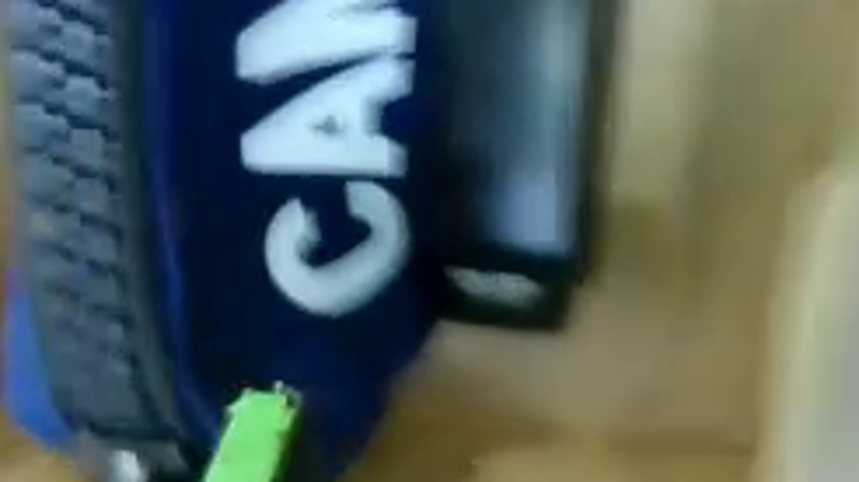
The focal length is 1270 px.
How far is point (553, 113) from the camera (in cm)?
22.4
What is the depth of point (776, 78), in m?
0.258
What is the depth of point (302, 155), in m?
0.200
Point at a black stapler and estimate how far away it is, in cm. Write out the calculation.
Location: (529, 5)
Edges: (445, 11), (618, 28)
Span in pixels = √((618 - 445)² + (28 - 11)²) = 174 px
Actual span ≈ 3.1 cm
Distance from the camera = focal length × actual span / span in pixels = 1270 × 3.1 / 174 = 22.6 cm
